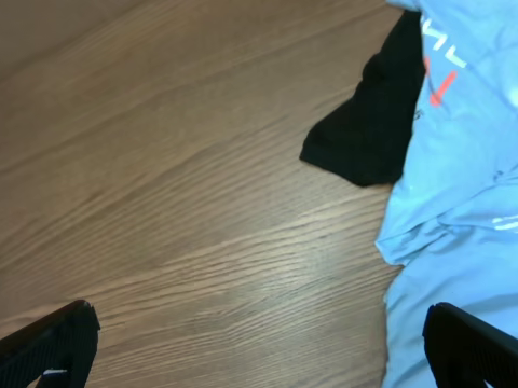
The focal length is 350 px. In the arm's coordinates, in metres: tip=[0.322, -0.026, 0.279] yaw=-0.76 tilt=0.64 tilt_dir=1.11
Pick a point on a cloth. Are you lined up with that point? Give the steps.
Cloth: pixel (355, 143)
Spot straight below the gripper: (320, 272)
Error right in the image ≈ 0.042 m
Error up in the image ≈ 0.136 m
Image right, in the arm's axes = (cos(yaw), sin(yaw)) = (cos(-0.76), sin(-0.76)) = (0.725, -0.689)
Image up, in the arm's axes = (-sin(yaw), cos(yaw)) = (0.689, 0.725)
Move = error right × image right + error up × image up = 0.042 × (0.725, -0.689) + 0.136 × (0.689, 0.725) = (0.124, 0.070) m
New position = tip + move = (0.322, -0.026) + (0.124, 0.070) = (0.446, 0.044) m
Distance to move = √(0.124² + 0.070²) = 0.142 m
Lined up (within 0.02 m)? 0.142 ≥ 0.02, so no
